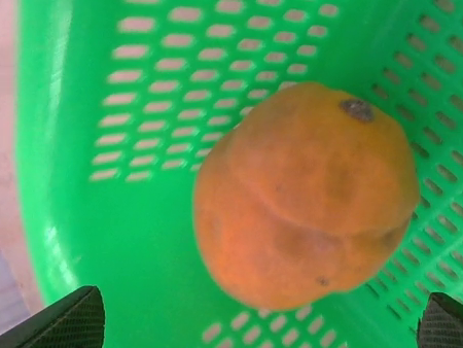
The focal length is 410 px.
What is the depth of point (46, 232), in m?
0.128
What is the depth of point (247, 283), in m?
0.119
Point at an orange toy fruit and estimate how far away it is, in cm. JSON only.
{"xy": [304, 193], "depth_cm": 10.1}
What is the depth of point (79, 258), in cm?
13.5
